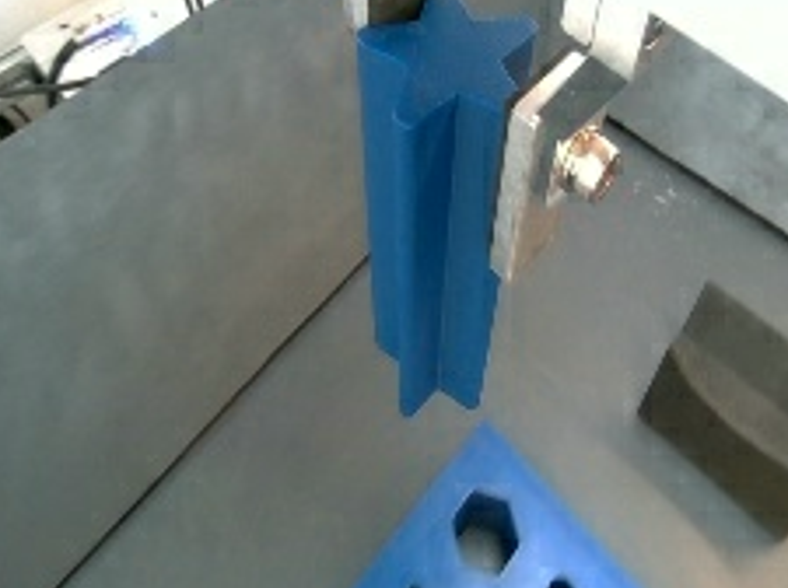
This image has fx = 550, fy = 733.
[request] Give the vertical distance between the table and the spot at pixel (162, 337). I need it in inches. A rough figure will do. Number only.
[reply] 2
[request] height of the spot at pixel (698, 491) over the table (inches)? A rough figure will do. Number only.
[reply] 0
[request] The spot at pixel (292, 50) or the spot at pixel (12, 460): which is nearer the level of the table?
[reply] spot at pixel (12, 460)
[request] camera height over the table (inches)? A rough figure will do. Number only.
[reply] 16
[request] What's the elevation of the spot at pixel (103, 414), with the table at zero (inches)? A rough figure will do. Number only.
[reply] 2
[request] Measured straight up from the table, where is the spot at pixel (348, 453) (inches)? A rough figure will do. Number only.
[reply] 0
